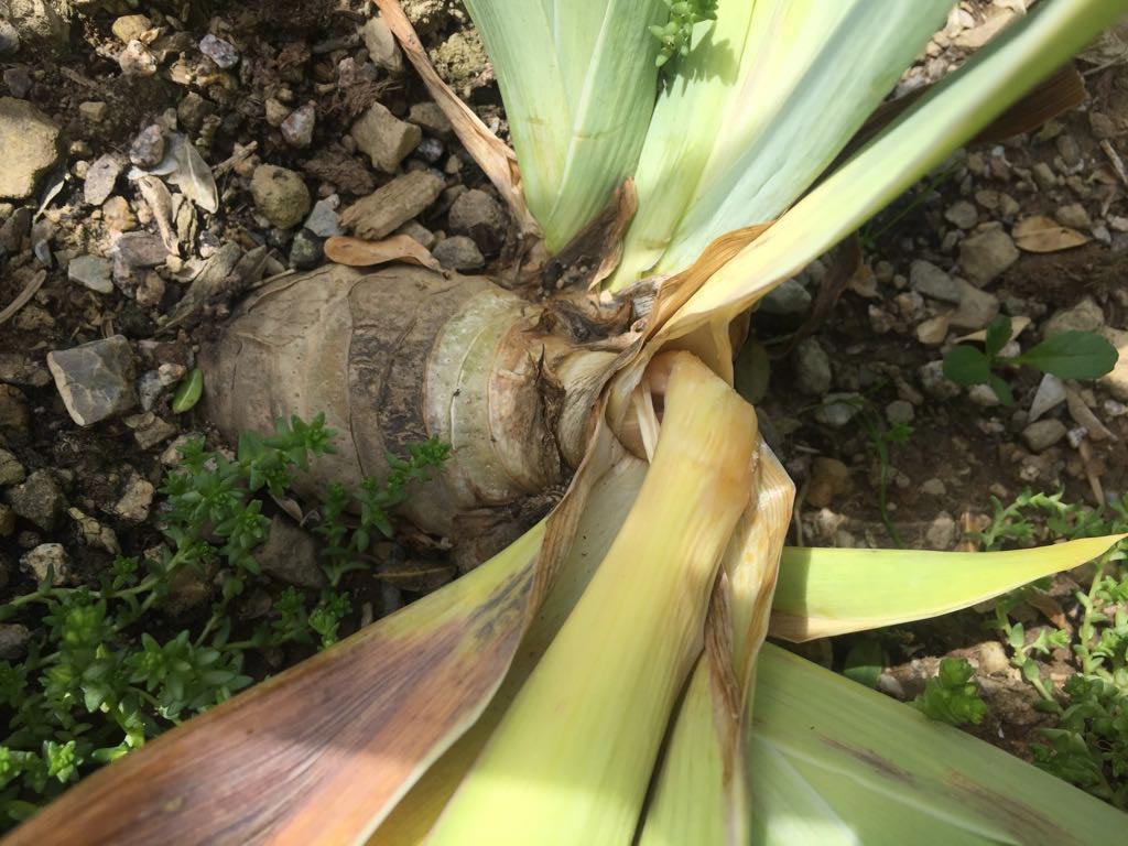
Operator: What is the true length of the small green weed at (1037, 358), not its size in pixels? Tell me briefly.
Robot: It measures roughly 3.1 centimeters.
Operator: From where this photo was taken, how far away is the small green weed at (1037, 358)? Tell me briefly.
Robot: I'd estimate 22.9 centimeters.
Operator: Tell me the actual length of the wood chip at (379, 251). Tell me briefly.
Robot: It comes to about 1.8 centimeters.
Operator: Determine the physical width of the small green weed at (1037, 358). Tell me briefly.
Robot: Close to 1.6 centimeters.
